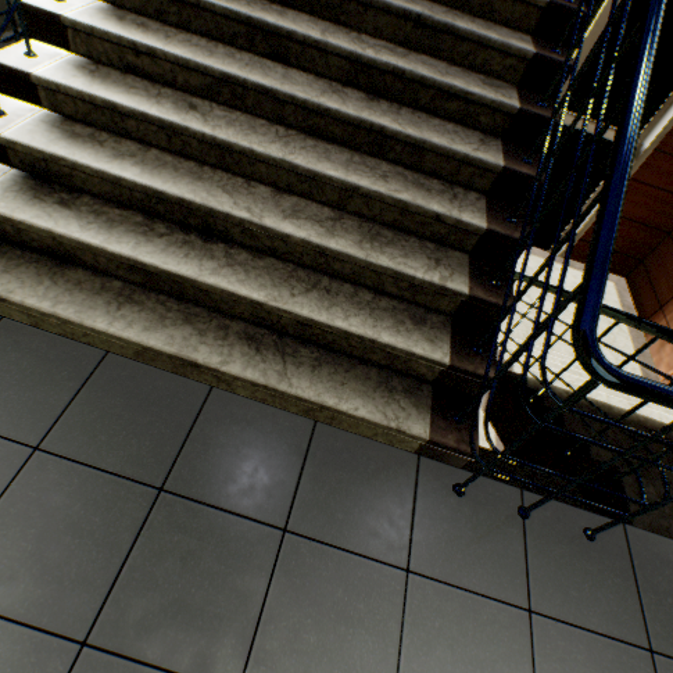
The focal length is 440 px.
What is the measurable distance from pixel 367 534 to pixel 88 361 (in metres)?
1.41

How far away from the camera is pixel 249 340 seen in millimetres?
2017

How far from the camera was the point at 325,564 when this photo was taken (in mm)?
1686

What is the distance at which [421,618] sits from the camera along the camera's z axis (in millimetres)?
1655

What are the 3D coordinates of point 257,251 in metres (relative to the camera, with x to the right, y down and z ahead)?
(-0.39, -0.41, 2.14)

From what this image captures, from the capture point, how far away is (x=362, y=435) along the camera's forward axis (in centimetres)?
206

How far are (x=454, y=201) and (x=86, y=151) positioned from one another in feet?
5.79

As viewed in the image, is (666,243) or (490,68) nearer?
(490,68)

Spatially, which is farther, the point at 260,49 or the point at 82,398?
the point at 260,49

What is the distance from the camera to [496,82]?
7.80 feet

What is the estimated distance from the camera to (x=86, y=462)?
1694 mm

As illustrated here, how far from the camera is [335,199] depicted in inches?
85.8

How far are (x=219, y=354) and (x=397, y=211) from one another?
1084 mm

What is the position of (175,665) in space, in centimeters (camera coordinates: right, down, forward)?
(-51, 103, 140)

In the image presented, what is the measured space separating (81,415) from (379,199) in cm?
161

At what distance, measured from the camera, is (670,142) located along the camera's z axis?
211 inches

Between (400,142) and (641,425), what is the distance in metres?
2.70

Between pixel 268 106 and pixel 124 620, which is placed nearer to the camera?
pixel 124 620

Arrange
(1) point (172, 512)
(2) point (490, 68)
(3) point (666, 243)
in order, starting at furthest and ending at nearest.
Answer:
1. (3) point (666, 243)
2. (2) point (490, 68)
3. (1) point (172, 512)

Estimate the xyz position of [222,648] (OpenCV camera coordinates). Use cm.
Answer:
(-37, 101, 145)

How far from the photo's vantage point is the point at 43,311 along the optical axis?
185cm

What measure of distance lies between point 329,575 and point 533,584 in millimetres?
844

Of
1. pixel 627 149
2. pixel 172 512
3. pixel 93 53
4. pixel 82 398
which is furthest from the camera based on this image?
pixel 93 53
